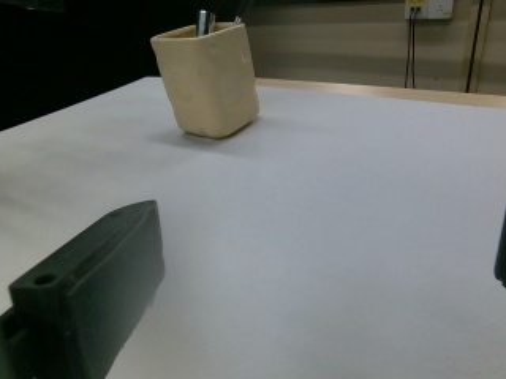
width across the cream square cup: 9.6cm
